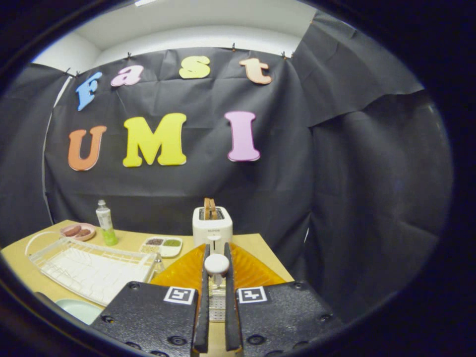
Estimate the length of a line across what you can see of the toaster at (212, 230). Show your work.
True size ≈ 11.3 cm
Opposite edges: (193, 230), (232, 230)
Apparent size = 232 - 193 = 39 px
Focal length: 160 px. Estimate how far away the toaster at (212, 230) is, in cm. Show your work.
Distance from the camera = focal length × true size / apparent size = 160 × 11.3 / 39 = 46.4 cm
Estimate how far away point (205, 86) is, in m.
0.758
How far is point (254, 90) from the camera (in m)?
0.779
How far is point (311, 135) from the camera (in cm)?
77.3
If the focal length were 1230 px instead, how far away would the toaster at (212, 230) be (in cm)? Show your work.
Distance from the camera = focal length × true size / apparent size = 1230 × 11.3 / 39 = 356.4 cm
